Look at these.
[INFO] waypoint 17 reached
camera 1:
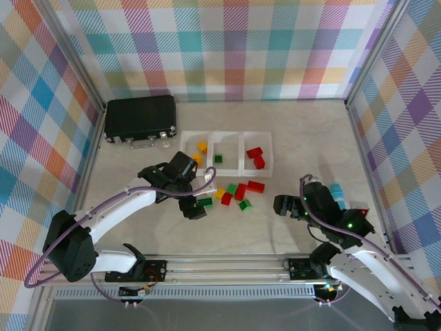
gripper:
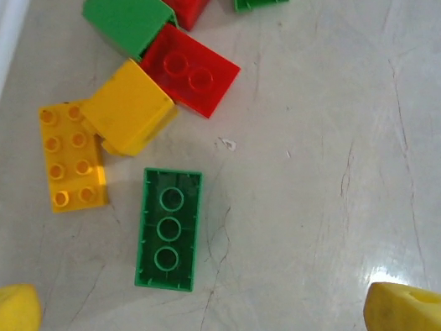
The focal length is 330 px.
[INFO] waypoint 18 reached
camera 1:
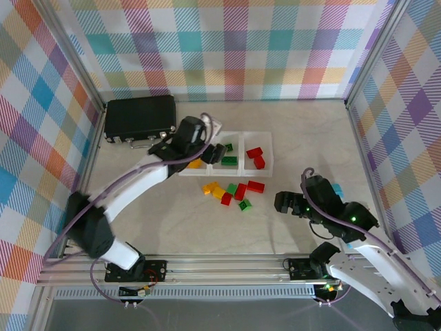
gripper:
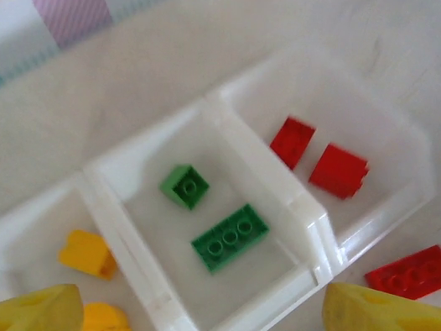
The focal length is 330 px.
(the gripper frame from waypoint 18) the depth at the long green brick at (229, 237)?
approx. 0.292 meters
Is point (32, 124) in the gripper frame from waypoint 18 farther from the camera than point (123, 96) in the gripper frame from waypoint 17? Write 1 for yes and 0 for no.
1
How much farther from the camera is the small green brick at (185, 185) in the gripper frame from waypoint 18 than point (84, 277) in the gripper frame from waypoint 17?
0.118 meters
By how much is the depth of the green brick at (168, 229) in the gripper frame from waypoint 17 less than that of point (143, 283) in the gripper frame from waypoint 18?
0.041 meters
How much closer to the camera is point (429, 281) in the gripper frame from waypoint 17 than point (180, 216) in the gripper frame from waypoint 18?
0.123 meters
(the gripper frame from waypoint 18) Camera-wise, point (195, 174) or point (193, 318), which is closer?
point (193, 318)
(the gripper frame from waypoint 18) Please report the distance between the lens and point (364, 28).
approx. 0.442 meters
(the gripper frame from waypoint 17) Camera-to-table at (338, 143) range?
approx. 0.199 meters
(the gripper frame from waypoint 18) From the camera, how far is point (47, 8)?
approx. 0.409 meters
